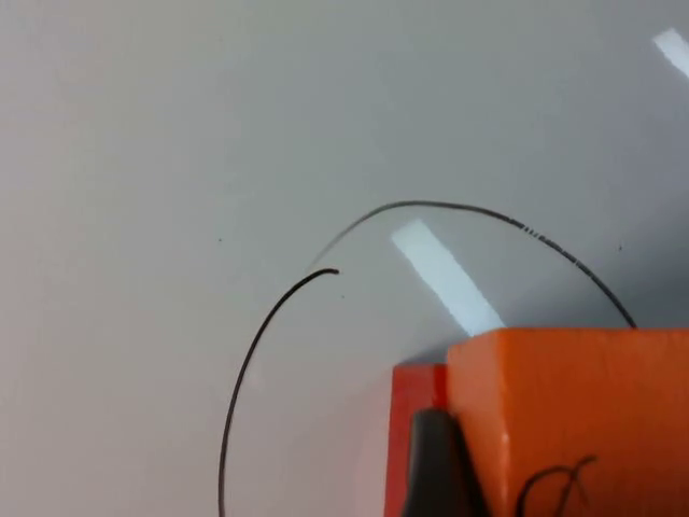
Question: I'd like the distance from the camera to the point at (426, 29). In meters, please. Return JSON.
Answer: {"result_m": 0.205}

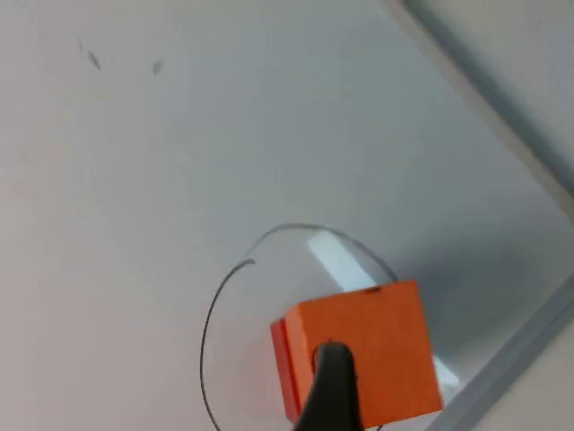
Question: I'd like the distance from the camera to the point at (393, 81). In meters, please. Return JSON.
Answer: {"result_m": 0.374}

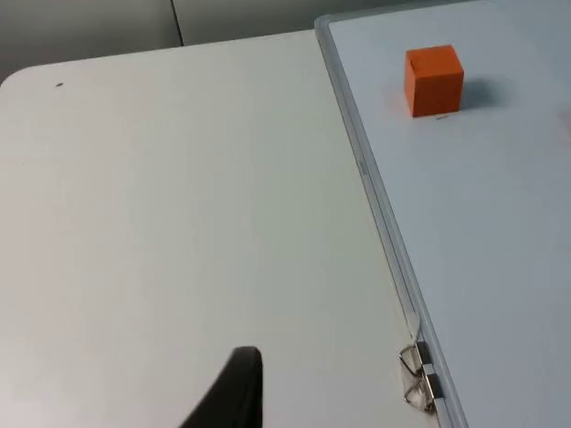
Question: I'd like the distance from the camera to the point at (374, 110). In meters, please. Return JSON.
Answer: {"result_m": 0.624}

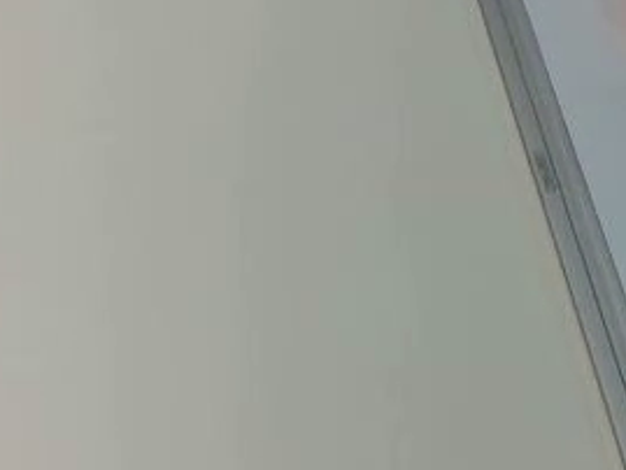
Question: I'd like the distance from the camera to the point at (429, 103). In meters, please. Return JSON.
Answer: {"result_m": 0.607}

